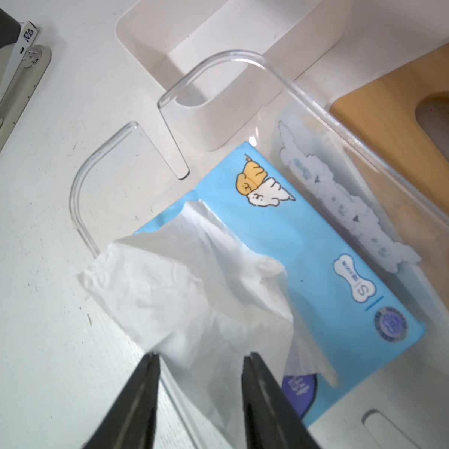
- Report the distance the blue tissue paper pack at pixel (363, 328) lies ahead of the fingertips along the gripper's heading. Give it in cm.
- 2.5cm
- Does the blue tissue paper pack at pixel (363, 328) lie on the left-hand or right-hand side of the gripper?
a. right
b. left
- a.
